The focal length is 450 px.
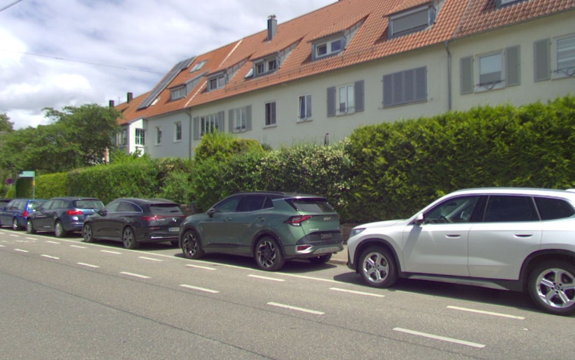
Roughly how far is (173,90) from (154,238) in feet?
83.4

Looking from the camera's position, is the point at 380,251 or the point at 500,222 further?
the point at 380,251

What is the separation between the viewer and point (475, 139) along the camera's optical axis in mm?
10138

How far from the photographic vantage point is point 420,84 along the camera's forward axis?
20.0 metres

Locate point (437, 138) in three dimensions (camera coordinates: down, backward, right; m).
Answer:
(-0.98, -10.90, 3.65)

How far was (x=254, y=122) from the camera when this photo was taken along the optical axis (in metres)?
28.0

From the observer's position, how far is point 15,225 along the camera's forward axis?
806 inches

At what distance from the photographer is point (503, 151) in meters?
9.76

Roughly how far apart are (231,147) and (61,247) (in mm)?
6253

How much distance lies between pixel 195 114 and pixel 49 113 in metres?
13.0

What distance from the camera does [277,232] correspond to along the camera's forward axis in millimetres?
9155

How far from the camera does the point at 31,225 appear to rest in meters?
18.4

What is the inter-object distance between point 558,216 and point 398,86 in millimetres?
15889

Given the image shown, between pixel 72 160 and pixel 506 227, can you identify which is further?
pixel 72 160

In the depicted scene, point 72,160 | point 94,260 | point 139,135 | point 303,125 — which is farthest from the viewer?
point 139,135

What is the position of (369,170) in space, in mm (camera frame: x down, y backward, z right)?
(-257, -12152, 2215)

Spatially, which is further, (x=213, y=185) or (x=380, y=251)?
(x=213, y=185)

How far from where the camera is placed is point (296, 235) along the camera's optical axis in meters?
8.87

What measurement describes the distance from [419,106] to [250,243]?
13.3m

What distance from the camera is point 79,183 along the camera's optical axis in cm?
2534

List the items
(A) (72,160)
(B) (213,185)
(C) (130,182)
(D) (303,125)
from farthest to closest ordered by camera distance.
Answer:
(A) (72,160)
(D) (303,125)
(C) (130,182)
(B) (213,185)

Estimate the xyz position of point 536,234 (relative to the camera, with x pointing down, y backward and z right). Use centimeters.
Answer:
(70, -591, 331)

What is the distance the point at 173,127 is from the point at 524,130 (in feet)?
93.8
